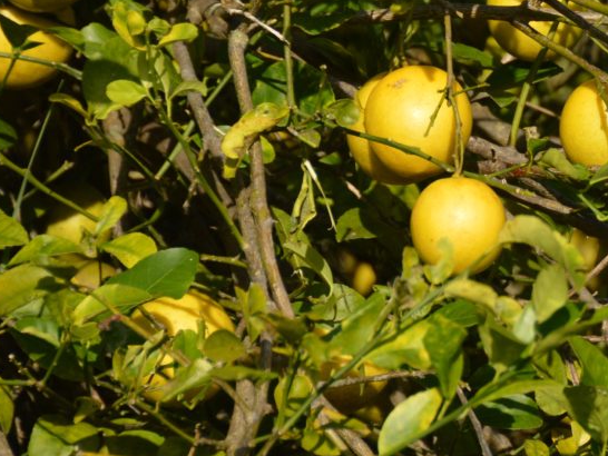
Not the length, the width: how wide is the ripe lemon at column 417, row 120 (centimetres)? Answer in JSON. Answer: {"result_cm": 7.0}
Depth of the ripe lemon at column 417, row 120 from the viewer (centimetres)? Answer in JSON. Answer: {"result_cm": 112.0}
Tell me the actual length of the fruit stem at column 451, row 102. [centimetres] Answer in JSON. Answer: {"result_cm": 10.5}
